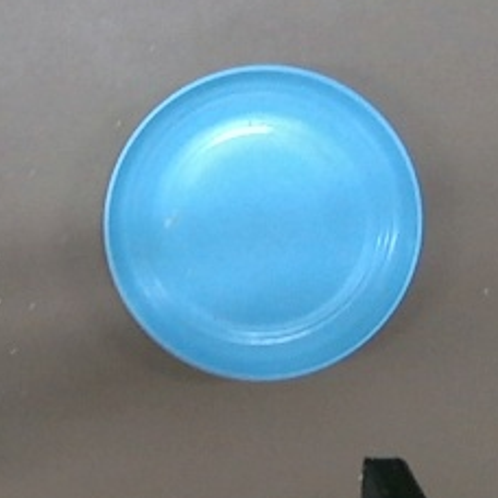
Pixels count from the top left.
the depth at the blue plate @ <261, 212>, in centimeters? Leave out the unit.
54.4
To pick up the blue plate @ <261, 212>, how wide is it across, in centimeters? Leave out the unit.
19.8
